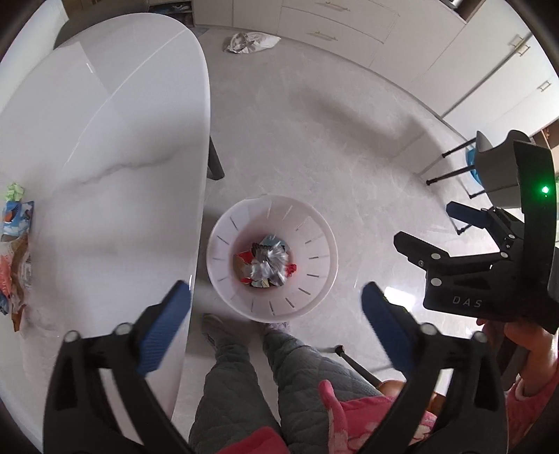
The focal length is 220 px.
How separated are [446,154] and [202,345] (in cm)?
201.8

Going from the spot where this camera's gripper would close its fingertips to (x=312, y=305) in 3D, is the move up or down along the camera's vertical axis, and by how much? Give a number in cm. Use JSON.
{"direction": "down", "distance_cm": 11.2}

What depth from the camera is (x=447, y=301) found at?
0.096m

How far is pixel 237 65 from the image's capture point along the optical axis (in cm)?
112.6

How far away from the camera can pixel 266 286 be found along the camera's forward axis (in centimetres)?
56.9

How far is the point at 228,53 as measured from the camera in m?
1.147

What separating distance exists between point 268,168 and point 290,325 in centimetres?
72.8

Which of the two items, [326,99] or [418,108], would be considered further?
[418,108]

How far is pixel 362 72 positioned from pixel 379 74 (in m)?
0.146

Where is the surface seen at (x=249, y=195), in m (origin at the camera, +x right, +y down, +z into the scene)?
(-0.115, -0.146, 0.961)

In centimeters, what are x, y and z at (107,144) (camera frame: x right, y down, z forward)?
(-19.3, -9.6, 17.7)

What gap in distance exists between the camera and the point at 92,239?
15.7 cm

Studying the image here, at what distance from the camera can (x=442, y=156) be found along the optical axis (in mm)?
1224

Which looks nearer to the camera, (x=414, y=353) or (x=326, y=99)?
(x=414, y=353)

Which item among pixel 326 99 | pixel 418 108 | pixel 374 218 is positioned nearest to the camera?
pixel 374 218

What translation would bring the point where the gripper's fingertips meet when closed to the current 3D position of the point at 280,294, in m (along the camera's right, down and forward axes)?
(0.012, 0.133, 0.396)

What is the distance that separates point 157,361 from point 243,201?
359 millimetres

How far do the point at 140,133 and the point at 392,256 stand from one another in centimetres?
114.1

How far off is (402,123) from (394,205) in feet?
2.273

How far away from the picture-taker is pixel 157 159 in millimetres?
181

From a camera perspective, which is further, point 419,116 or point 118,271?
point 419,116

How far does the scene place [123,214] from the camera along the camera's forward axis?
6.58 inches

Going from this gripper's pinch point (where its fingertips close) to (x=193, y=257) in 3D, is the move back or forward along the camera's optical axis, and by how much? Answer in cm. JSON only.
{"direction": "forward", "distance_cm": 4.0}

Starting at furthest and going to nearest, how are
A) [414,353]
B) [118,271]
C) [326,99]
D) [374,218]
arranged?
[326,99] > [374,218] > [118,271] > [414,353]

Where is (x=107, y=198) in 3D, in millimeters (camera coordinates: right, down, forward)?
(-169, -30, 167)

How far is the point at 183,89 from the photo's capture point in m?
0.200

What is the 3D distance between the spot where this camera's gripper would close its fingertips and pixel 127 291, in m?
0.137
